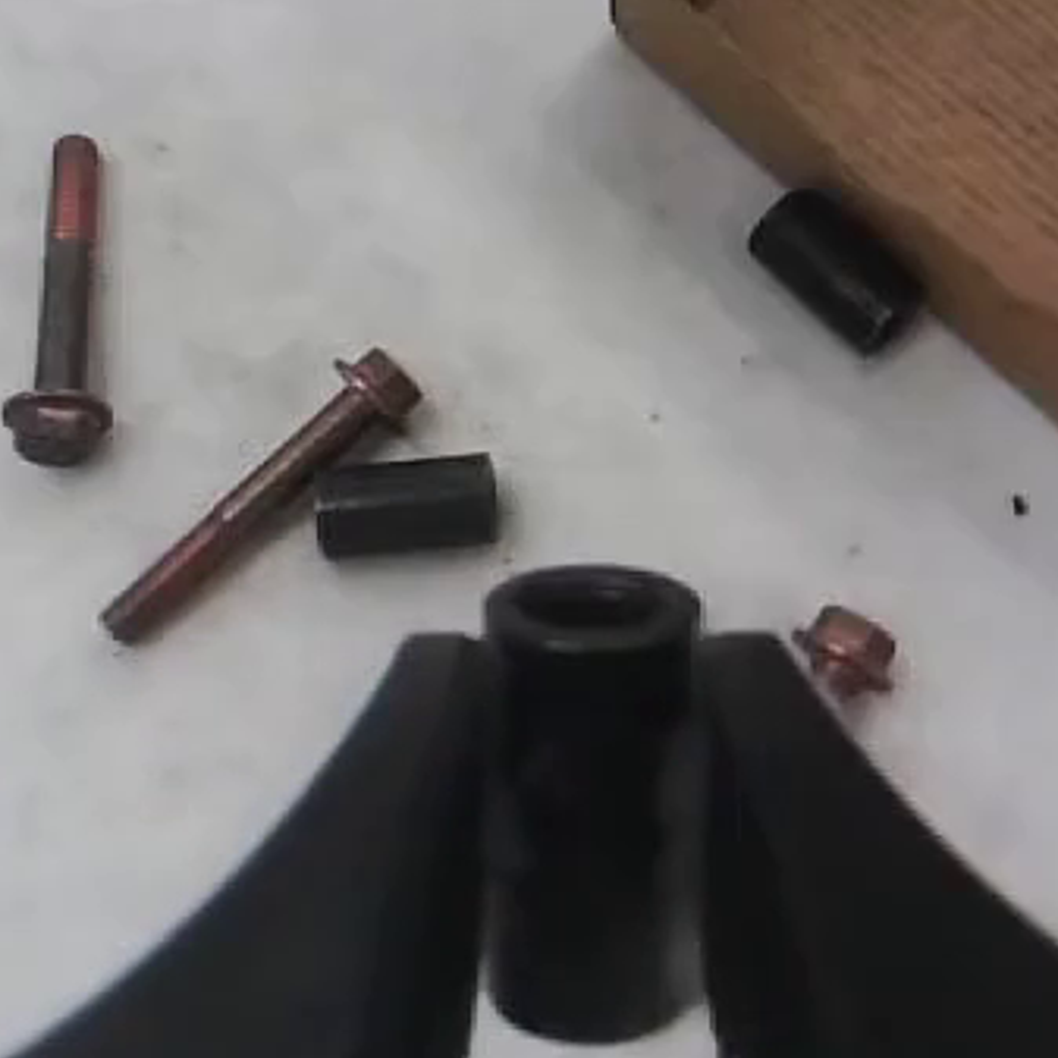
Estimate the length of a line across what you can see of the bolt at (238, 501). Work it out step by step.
Real size ≈ 7.3 cm
Endpoints: (100, 614), (403, 368)
Apparent size = √((403 - 100)² + (614 - 368)²) = 390 px
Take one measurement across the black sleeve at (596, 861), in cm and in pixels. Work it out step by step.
Real size ≈ 3.4 cm
Endpoints: (593, 566), (598, 1040)
Apparent size = √((598 - 593)² + (1040 - 566)²) = 474 px
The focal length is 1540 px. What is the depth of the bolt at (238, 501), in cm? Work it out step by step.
Distance = focal length × real size / apparent size = 1540 × 7.3 / 390 = 28.8 cm
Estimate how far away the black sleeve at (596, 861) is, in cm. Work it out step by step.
Distance = focal length × real size / apparent size = 1540 × 3.4 / 474 = 11.0 cm
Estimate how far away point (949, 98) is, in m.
0.336
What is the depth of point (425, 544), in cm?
29.1
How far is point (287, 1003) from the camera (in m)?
0.070
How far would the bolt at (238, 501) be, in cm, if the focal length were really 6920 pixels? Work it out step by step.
Distance = focal length × real size / apparent size = 6920 × 7.3 / 390 = 129.5 cm
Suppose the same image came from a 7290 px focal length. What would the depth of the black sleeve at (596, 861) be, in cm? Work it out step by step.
Distance = focal length × real size / apparent size = 7290 × 3.4 / 474 = 52.3 cm
